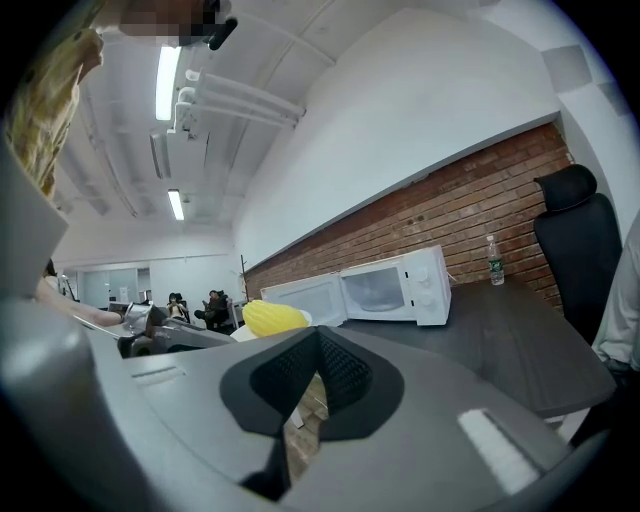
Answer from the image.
the corn @ x=272, y=317 to the microwave @ x=395, y=287 straight line (millimeters) = 752
deeper of the corn @ x=272, y=317 and the microwave @ x=395, y=287 = microwave
lens-to-spot at pixel x=335, y=332 distance (millimeters) = 96
depth of the spot at pixel x=244, y=251 (millimeters) = 3421
closer to viewer the spot at pixel x=364, y=181 vs the spot at pixel x=190, y=189 = spot at pixel x=364, y=181
